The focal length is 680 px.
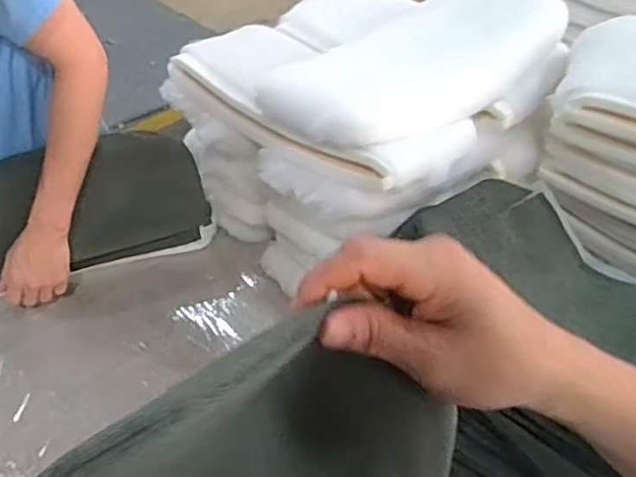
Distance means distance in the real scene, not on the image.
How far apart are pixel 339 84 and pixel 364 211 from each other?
0.262m

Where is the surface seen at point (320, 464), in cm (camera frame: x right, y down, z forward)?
(0.1, 12.1, 36.3)

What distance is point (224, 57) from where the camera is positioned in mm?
1061

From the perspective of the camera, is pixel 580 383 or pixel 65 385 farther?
pixel 65 385

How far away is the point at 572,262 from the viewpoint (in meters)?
0.891

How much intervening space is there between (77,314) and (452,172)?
62.5 centimetres

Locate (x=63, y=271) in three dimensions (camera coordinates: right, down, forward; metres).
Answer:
(-0.395, 0.051, 1.030)

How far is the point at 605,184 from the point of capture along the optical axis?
0.957 metres

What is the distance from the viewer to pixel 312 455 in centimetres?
36.4

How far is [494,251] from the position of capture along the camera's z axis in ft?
2.725

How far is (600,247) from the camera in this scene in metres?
1.067

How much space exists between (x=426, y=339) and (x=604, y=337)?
52.4 centimetres

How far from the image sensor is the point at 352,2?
1118 millimetres

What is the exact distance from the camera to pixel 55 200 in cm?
98.2

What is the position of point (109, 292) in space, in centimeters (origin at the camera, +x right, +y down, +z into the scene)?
(-34.9, 8.9, 111.1)

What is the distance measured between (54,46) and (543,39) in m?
0.686

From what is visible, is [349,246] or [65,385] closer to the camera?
[349,246]

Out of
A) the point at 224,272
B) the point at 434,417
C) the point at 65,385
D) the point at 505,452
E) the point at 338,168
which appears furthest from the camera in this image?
the point at 224,272

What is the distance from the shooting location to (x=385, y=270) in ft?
1.107

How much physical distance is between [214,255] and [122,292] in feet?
0.558

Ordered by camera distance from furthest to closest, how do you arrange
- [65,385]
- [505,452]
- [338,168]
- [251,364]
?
[65,385] > [338,168] > [505,452] > [251,364]

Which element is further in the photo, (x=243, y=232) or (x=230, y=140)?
(x=243, y=232)

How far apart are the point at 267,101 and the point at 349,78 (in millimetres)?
192
